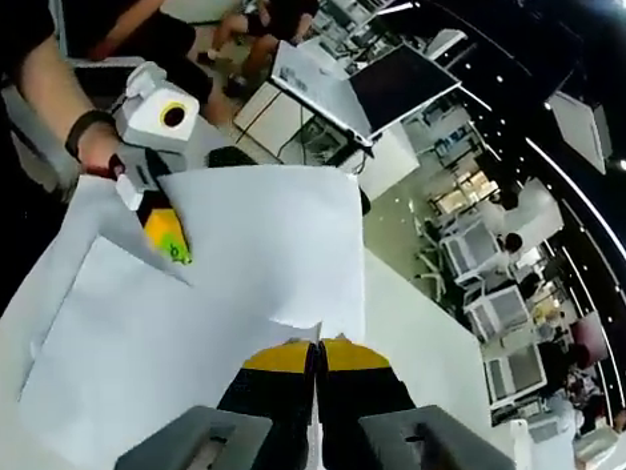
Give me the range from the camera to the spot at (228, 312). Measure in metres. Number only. 0.310
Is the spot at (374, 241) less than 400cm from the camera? Yes
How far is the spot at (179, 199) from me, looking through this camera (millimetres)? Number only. 214
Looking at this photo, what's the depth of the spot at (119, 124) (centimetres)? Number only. 21.8
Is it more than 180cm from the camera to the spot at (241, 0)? Yes
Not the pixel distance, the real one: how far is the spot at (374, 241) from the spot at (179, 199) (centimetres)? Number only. 248.2
